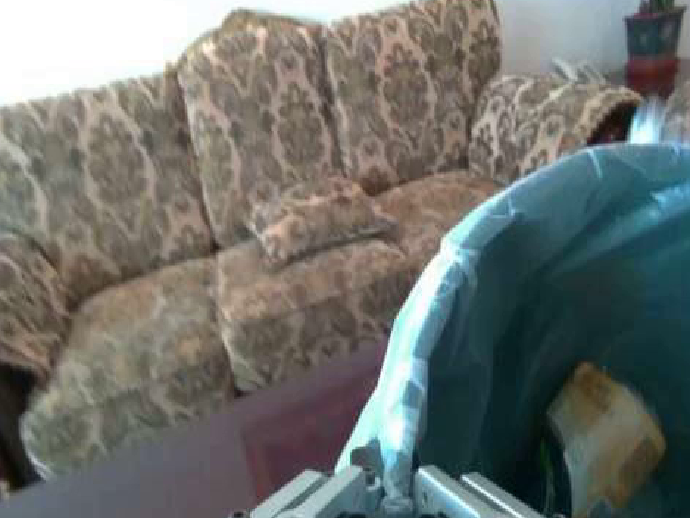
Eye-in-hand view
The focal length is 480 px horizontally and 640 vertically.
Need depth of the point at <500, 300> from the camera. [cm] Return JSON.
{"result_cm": 24}
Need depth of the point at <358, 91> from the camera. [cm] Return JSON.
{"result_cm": 191}
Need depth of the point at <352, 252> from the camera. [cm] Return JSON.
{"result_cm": 148}
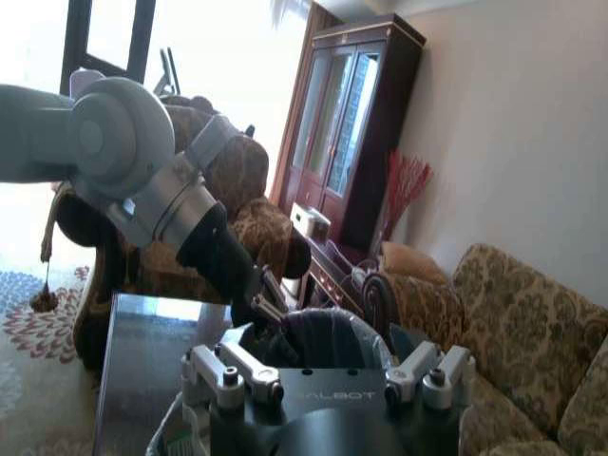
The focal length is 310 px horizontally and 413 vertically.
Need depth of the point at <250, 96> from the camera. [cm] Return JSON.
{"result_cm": 403}
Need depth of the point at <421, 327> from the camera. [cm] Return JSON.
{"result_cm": 171}
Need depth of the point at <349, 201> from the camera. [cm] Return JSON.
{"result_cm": 296}
